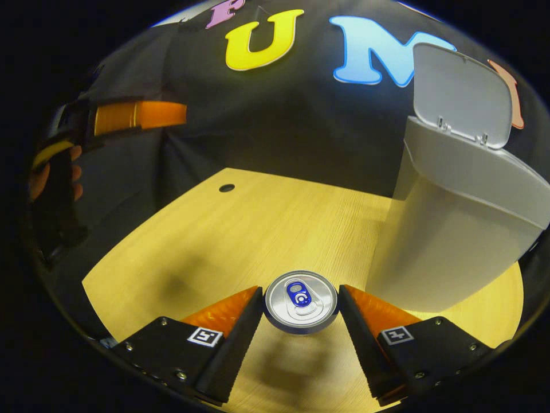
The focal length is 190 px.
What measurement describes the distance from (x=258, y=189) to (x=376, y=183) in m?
0.36

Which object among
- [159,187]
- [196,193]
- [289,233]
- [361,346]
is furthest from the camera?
[159,187]

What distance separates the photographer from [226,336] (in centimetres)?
7.2

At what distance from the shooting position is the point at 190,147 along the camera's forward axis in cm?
70.7

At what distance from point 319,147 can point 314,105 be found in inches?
5.46

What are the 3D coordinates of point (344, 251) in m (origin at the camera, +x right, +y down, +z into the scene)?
(0.137, 0.103, 0.339)

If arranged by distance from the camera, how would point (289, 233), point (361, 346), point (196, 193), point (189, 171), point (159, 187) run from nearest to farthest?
point (361, 346)
point (289, 233)
point (196, 193)
point (189, 171)
point (159, 187)

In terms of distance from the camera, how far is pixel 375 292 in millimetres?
228

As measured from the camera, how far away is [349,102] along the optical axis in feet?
1.15

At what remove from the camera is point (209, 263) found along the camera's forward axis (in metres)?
0.35

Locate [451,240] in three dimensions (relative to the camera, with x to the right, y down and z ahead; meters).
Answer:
(0.166, 0.036, 0.111)

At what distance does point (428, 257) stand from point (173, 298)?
1.365 ft

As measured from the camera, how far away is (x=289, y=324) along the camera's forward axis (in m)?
0.10

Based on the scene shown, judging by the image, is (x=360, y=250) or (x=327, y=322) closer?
(x=327, y=322)

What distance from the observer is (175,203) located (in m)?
0.55

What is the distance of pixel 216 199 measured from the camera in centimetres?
54.5

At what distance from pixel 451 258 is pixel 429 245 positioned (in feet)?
0.13

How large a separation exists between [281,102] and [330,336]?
0.60 metres

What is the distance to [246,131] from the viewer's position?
1.817 feet

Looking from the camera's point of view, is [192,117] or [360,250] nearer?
[360,250]

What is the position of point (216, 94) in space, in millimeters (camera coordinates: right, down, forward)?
(-219, -433, 499)

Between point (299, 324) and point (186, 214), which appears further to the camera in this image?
point (186, 214)

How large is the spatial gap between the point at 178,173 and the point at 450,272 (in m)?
1.02
